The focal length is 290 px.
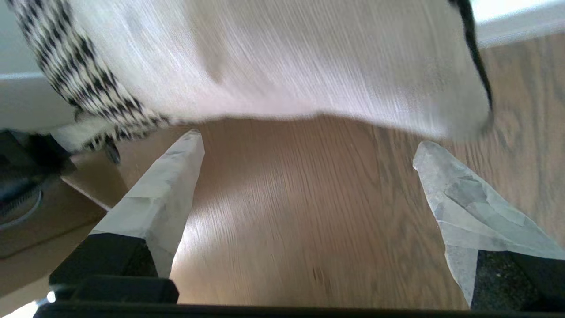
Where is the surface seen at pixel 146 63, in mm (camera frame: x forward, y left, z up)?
(154, 75, 52)

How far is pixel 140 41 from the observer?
0.143 metres

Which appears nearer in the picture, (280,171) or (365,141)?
(365,141)

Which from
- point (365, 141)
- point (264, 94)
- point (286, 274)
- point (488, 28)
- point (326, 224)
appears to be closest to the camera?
point (264, 94)

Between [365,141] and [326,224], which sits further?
[326,224]

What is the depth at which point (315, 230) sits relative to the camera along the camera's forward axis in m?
0.372

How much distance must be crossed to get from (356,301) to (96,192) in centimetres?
86.9

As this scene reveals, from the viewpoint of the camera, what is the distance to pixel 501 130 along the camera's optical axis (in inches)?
8.56

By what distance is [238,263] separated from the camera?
1.686ft

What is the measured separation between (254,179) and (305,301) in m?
0.204

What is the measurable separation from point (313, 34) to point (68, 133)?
1.002 feet

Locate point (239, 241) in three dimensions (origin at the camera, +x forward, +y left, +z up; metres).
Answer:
(0.491, 0.079, -0.142)

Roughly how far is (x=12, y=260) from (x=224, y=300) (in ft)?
1.610

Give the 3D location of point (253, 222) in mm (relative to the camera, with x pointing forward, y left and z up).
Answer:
(448, 49, -99)

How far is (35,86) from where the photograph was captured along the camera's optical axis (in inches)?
18.62

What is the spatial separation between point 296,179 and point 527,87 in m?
0.239

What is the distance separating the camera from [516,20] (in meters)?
0.171

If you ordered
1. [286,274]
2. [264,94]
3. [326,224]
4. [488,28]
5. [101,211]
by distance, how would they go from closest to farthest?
[264,94] < [488,28] < [326,224] < [286,274] < [101,211]

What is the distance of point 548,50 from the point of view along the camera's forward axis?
18.8 centimetres

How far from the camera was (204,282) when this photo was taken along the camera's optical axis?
62.4 cm

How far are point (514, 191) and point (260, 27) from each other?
238 millimetres

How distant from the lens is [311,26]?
98mm

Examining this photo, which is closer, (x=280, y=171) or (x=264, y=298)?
(x=280, y=171)
